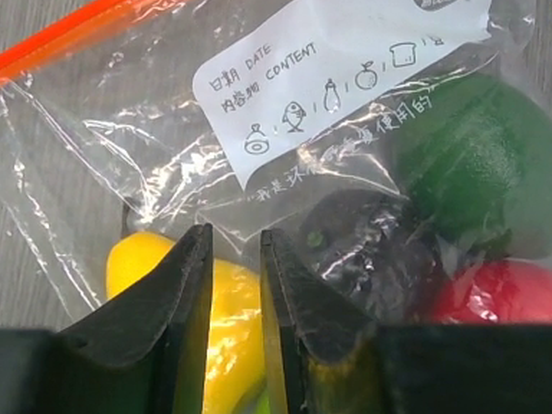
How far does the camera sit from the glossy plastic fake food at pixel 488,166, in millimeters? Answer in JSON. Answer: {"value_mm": 227}
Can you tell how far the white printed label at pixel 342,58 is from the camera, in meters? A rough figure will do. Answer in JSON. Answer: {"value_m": 0.22}
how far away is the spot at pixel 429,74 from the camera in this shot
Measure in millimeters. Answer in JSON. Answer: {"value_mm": 227}
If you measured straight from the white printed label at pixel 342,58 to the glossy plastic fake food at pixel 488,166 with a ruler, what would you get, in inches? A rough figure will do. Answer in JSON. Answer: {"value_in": 3}
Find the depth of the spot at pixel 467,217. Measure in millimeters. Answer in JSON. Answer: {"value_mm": 233}
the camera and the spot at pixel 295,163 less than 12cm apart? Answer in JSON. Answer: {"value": false}
